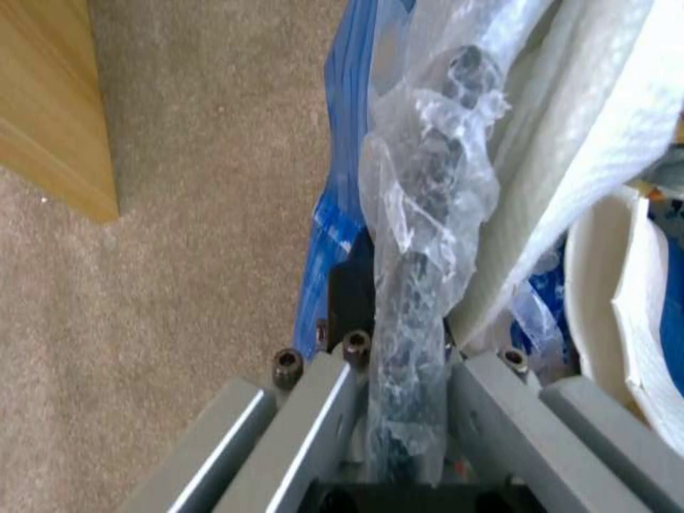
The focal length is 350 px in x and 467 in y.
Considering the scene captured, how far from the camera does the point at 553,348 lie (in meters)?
0.16

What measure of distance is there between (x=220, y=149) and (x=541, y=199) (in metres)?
0.43

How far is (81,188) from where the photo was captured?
1.252 feet

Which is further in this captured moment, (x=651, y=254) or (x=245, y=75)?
(x=245, y=75)

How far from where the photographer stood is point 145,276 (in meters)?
0.43

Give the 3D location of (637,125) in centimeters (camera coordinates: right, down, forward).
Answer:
(8.2, -2.8, 9.5)

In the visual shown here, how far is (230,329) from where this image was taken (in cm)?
41.9

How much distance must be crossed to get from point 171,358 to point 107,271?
0.12m

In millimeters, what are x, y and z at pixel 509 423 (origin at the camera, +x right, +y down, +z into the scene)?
(36, 26, 74)

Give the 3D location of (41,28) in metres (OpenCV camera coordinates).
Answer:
(-0.318, -0.184, 0.366)

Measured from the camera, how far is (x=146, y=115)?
1.522 ft

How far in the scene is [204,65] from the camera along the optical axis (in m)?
0.48

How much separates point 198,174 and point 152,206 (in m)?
0.06

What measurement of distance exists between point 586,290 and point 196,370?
0.39m

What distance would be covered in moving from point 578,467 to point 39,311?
536 millimetres

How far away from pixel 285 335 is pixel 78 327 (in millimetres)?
247

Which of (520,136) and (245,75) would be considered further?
(245,75)

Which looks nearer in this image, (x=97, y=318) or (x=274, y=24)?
(x=97, y=318)

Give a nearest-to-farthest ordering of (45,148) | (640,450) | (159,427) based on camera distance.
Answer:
1. (640,450)
2. (45,148)
3. (159,427)

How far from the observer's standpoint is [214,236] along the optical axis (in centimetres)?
43.9

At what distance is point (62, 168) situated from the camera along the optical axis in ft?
1.16

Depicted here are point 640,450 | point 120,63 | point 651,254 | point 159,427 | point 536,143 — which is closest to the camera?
point 640,450

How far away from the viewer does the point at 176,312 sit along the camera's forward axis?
0.42 metres
